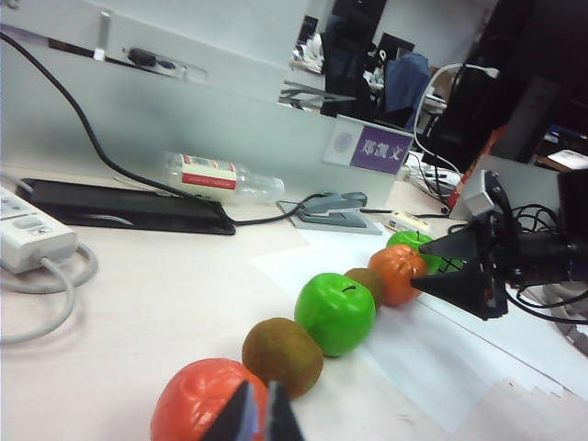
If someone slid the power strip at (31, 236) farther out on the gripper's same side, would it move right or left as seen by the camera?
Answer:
left
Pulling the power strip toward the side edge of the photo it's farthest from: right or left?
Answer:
right
